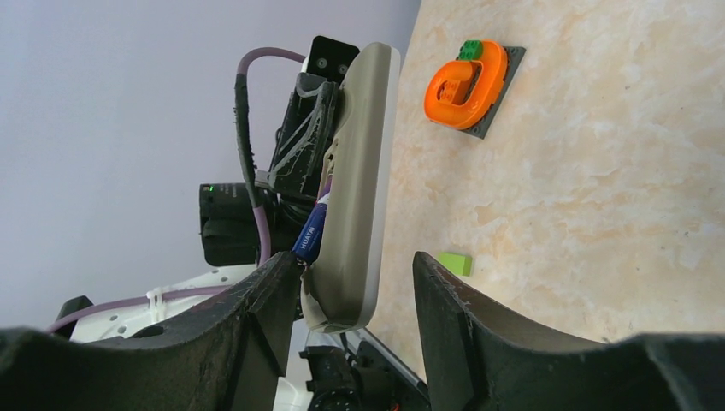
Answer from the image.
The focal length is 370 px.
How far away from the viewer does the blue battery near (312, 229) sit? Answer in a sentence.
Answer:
The estimated depth of the blue battery near (312, 229) from the camera is 15.4 cm.
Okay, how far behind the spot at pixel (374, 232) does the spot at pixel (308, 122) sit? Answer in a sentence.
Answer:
The depth gap between the spot at pixel (374, 232) and the farther spot at pixel (308, 122) is 7.4 cm.
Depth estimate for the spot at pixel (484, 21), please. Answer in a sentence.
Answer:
From the lens, the spot at pixel (484, 21) is about 57.1 cm away.
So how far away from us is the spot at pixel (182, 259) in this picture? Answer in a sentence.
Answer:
The range from the camera to the spot at pixel (182, 259) is 67.8 cm.
